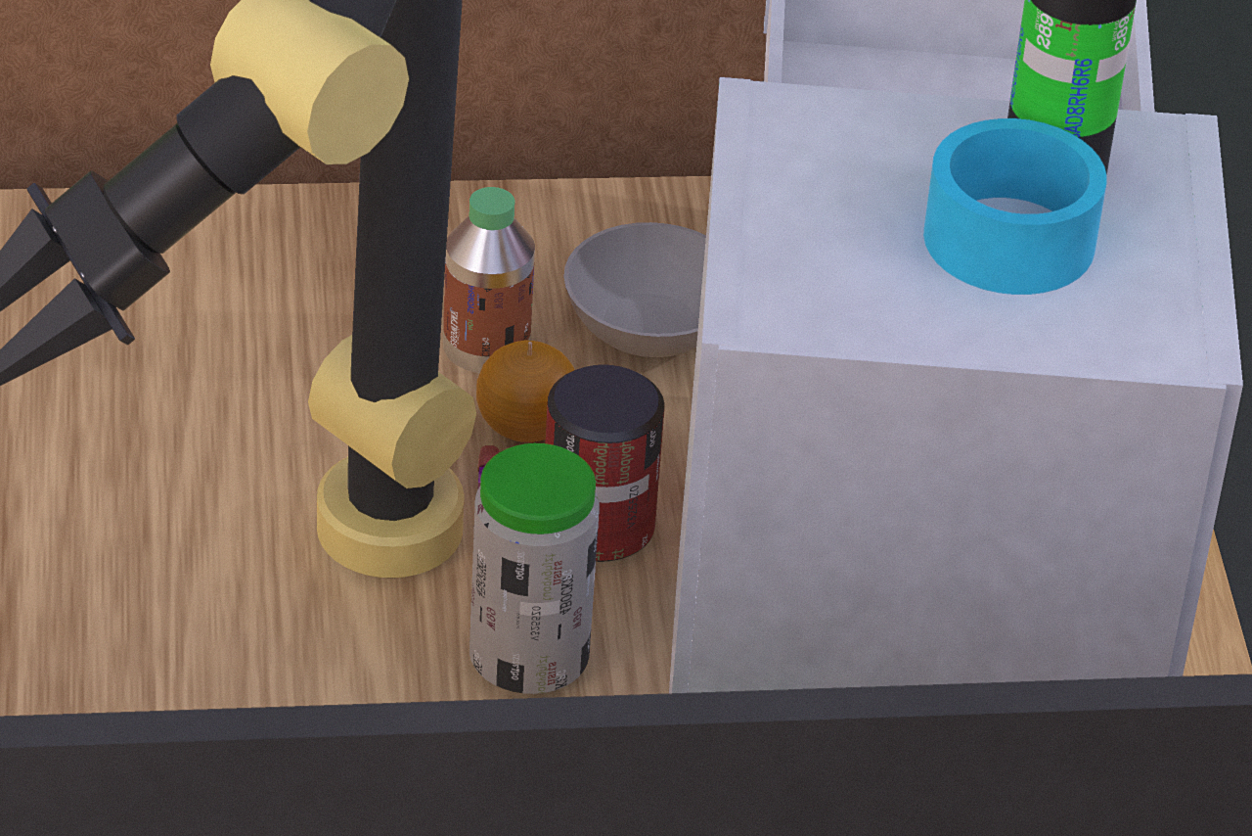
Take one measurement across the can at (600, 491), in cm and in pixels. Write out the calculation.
Physical size ≈ 12.6 cm
Edges: (597, 561), (608, 365)
Size in the image = √((608 − 597)² + (561 − 365)²) = 196 px
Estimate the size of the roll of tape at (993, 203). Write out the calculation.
Physical size ≈ 9.2 cm
Edges: (929, 194), (1099, 218)
Size in the image = √((1099 − 929)² + (218 − 194)²) = 172 px
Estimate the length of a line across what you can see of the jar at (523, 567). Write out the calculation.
Physical size ≈ 7.3 cm
Edges: (472, 566), (593, 570)
Size in the image = √((593 − 472)² + (570 − 566)²) = 121 px
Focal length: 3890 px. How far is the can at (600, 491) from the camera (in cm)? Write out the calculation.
Depth = focal length × physical size / size in the image = 3890 × 12.6 / 196 = 250.1 cm
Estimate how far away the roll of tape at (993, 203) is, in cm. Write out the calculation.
Depth = focal length × physical size / size in the image = 3890 × 9.2 / 172 = 208.1 cm
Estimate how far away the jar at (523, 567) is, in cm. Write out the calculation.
Depth = focal length × physical size / size in the image = 3890 × 7.3 / 121 = 234.7 cm
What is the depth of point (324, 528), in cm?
247.8
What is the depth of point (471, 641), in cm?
240.7
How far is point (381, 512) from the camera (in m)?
2.464
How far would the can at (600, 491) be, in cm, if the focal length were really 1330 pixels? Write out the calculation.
Depth = focal length × physical size / size in the image = 1330 × 12.6 / 196 = 85.5 cm
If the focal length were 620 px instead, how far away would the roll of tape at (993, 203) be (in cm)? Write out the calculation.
Depth = focal length × physical size / size in the image = 620 × 9.2 / 172 = 33.2 cm
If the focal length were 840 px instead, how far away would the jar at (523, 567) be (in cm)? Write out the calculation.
Depth = focal length × physical size / size in the image = 840 × 7.3 / 121 = 50.7 cm
